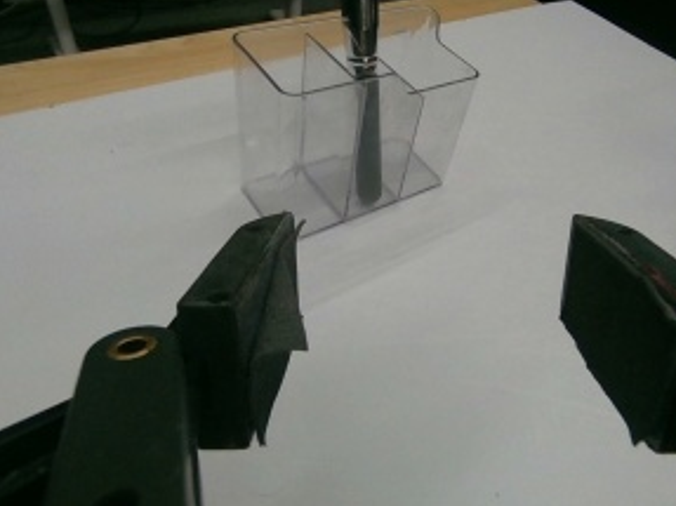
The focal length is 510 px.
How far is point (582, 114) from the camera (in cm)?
45.8
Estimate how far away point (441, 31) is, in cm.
52.5
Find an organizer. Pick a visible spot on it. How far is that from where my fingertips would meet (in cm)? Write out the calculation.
Where the fingertips would meet: at (425, 262), depth ~ 11.4 cm
Organizer: at (338, 161), depth ~ 27.3 cm
Forward = object depth - fingertip depth = 27.3 - 11.4 = 15.9 cm
Right of the fingertips ~ -3.3 cm
Down from the fingertips ~ -4.4 cm
Distance = sqrt(forward**2 + right**2 + down**2) = sqrt(15.9**2 + (-3.3)**2 + (-4.4)**2) = 16.8 cm
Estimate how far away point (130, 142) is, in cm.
33.7
